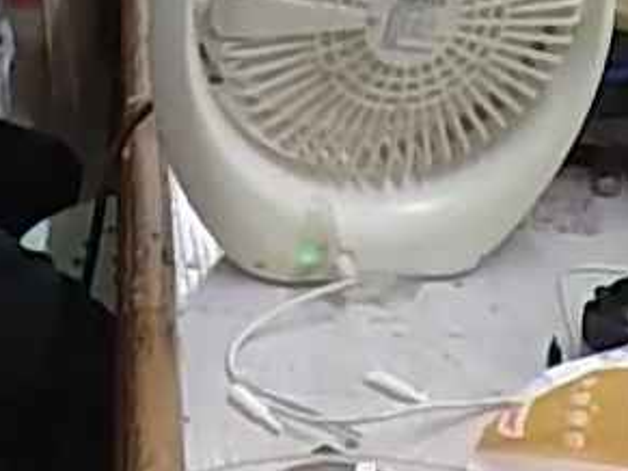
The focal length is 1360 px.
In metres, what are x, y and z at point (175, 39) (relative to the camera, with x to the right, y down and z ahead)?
(-0.059, -0.084, 0.585)

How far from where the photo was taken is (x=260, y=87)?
59.9 cm

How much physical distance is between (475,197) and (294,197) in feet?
0.286

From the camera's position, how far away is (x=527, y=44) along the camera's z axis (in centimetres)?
60.2

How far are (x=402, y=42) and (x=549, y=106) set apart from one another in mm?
81

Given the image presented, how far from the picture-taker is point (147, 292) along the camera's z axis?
59.2cm

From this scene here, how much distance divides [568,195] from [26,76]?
2114mm

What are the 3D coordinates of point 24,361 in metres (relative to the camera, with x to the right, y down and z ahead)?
(-0.199, 0.087, 0.940)

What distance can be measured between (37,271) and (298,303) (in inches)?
16.62

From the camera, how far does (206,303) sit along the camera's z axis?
23.77 inches

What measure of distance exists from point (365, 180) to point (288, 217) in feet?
0.140

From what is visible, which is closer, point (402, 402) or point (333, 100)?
point (402, 402)

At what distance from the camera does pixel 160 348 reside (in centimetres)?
54.8

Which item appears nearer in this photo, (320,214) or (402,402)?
(402,402)

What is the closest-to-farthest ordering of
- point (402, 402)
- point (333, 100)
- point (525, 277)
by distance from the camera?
point (402, 402) → point (333, 100) → point (525, 277)

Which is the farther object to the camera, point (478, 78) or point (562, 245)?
point (562, 245)

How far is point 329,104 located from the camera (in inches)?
23.59

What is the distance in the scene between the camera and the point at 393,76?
1.929ft

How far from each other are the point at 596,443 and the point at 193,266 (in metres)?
0.236

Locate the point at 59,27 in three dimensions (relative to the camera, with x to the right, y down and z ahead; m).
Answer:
(-0.450, -0.368, 2.417)

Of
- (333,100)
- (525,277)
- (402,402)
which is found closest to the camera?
(402,402)

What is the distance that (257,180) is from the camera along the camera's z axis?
1.993ft

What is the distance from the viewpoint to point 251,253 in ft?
2.038
